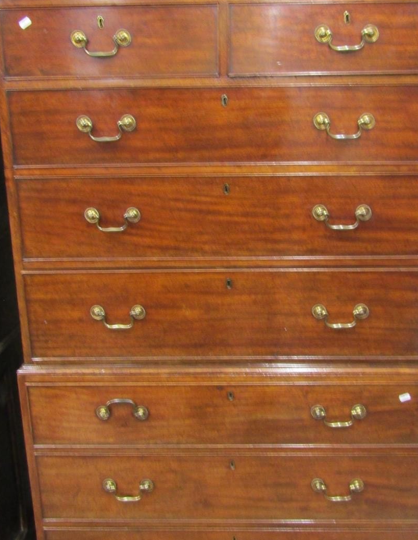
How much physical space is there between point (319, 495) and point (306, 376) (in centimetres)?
29

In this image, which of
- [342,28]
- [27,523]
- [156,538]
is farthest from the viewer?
[27,523]

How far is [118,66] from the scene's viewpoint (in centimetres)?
124

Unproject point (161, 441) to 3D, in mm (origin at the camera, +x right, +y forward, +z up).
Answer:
(-108, 1412, -391)

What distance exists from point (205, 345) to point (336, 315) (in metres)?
0.29

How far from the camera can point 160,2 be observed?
47.7 inches

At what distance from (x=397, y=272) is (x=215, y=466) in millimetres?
599

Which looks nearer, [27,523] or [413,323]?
[413,323]

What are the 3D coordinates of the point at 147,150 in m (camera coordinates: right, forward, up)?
(-0.13, 1.28, 0.24)

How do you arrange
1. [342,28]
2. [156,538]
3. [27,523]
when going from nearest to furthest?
1. [342,28]
2. [156,538]
3. [27,523]

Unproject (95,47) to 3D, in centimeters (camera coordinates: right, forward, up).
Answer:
(-22, 124, 44)

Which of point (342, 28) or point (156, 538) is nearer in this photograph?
point (342, 28)

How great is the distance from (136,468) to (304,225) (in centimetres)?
68

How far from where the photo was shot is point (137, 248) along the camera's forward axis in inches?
52.2

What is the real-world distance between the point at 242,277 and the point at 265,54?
448mm

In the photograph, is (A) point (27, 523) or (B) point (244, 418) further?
(A) point (27, 523)

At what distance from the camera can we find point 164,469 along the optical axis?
143cm

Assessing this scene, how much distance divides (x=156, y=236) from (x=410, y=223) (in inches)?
20.9

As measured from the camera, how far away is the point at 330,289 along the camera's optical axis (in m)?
1.33

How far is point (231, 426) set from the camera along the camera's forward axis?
1396 mm

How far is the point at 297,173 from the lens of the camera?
4.18 ft

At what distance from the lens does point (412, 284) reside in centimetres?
132

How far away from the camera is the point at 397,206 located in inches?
50.6
